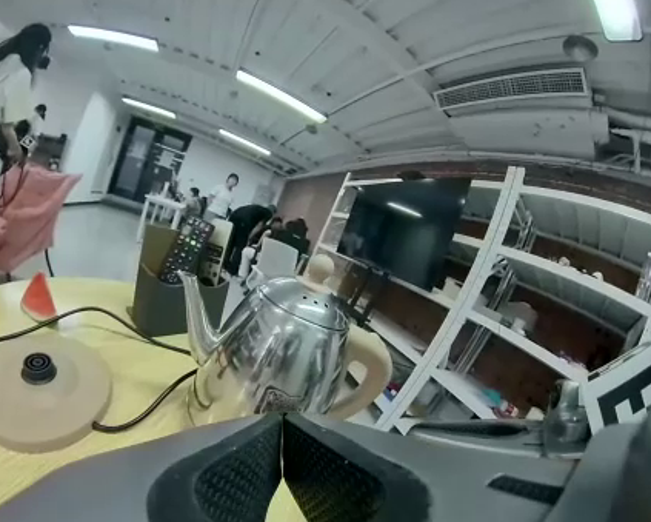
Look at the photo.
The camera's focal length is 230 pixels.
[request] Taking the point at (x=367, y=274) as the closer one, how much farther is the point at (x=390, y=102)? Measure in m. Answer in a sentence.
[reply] Relative to the camera, the point at (x=390, y=102) is deeper than the point at (x=367, y=274) by 0.58 m.
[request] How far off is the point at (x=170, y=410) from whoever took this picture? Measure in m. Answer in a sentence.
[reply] The image puts the point at (x=170, y=410) at a depth of 0.19 m.
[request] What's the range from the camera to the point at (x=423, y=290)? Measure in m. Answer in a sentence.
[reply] The range from the camera to the point at (x=423, y=290) is 1.38 m.
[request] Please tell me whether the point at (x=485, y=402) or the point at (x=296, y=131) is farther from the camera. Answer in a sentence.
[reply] Out of the point at (x=485, y=402) and the point at (x=296, y=131), the one further from the camera is the point at (x=296, y=131).
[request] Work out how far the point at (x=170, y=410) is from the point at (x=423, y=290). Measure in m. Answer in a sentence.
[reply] Between the point at (x=170, y=410) and the point at (x=423, y=290), the distance is 1.42 m.
